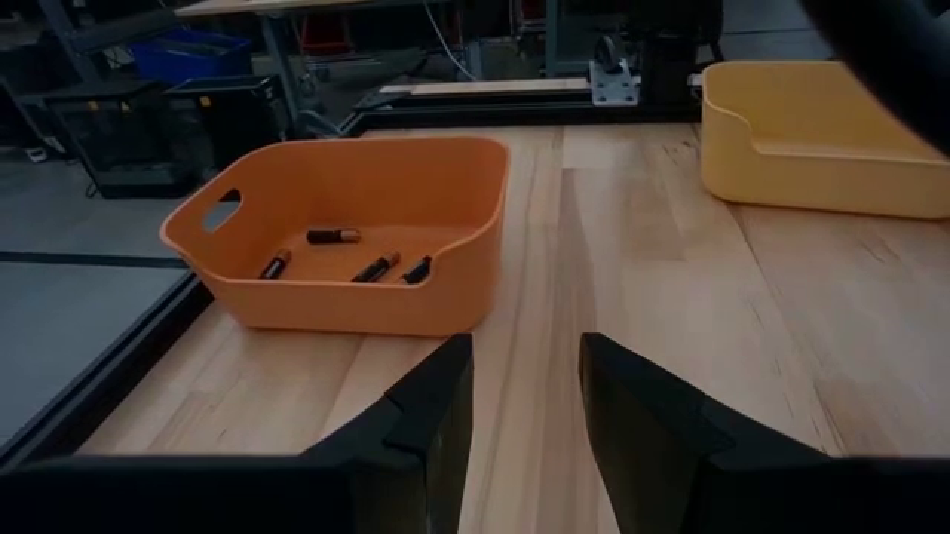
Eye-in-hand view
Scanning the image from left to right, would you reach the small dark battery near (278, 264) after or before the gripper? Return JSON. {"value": "before"}
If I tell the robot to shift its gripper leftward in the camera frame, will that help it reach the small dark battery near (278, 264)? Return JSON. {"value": "yes"}
